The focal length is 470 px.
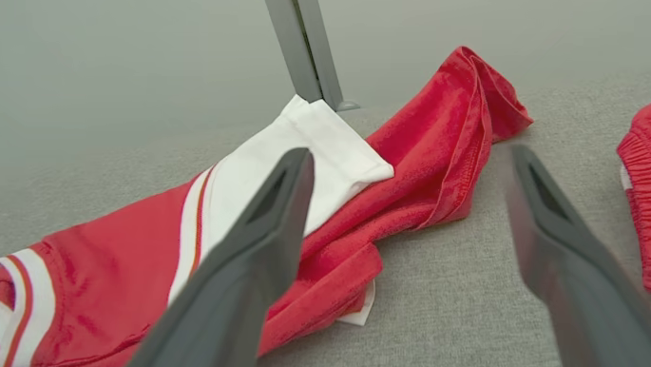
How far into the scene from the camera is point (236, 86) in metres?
0.793

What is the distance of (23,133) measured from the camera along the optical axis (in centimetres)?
92.8

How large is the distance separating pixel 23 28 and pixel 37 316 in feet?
2.307

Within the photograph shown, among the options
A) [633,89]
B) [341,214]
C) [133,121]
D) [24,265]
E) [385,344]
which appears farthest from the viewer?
[133,121]

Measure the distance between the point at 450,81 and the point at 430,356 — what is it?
0.176 m

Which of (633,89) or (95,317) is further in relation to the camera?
(633,89)

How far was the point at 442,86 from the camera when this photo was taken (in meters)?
0.308

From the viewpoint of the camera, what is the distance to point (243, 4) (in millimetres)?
705

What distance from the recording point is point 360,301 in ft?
0.826

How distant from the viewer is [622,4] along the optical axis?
59.9 cm

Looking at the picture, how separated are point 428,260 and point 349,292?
0.056m

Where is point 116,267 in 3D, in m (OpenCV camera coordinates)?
(-0.121, 0.048, 0.300)

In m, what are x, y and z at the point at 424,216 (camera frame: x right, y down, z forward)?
(0.058, 0.019, 0.273)

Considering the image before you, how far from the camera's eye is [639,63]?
644mm

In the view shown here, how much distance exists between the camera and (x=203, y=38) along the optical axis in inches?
29.53

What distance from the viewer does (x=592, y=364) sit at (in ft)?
0.207

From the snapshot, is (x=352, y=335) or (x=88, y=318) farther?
(x=88, y=318)

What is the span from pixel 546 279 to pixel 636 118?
22.4 cm

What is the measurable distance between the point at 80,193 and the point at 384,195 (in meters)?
0.302

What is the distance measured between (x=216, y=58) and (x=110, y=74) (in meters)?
0.191

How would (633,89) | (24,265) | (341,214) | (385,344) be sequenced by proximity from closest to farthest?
(385,344), (341,214), (24,265), (633,89)

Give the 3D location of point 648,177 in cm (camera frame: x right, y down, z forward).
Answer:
(16.4, -0.2, 21.9)

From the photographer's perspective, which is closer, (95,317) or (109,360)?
(109,360)
